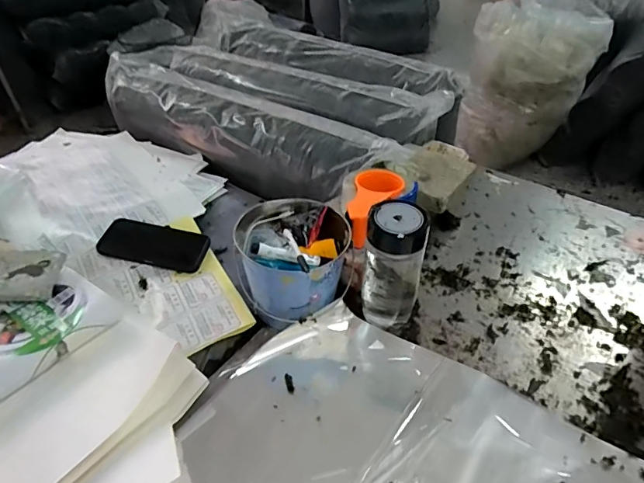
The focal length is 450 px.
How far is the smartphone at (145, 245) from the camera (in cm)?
72.9
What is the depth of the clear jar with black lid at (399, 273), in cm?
59.6
